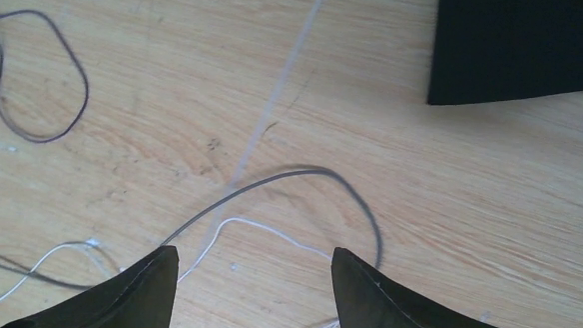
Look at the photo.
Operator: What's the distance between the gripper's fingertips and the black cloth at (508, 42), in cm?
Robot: 19.2
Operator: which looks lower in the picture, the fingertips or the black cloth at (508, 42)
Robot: the fingertips
